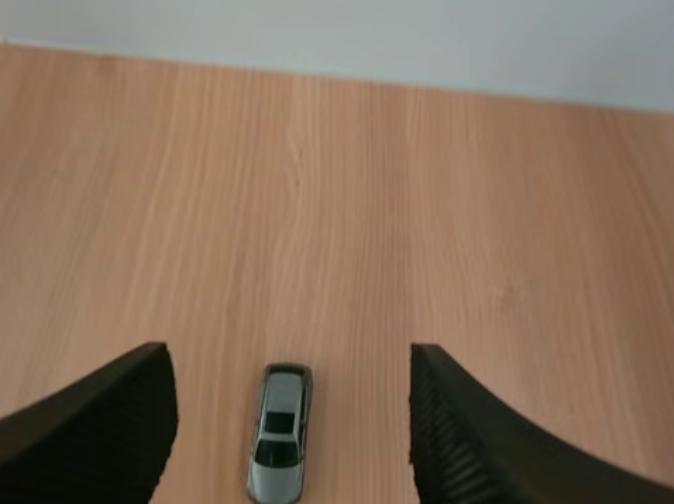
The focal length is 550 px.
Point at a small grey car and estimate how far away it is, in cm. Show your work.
Position in the image: (286, 393)
Edges: (254, 432), (304, 438)
Apparent span = √((304 − 254)² + (438 − 432)²) = 50 px
Actual span ≈ 2.4 cm
Distance = focal length × actual span / apparent span = 550 × 2.4 / 50 = 26.4 cm
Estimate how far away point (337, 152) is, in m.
0.371
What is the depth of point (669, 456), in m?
0.298
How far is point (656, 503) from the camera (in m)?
0.059
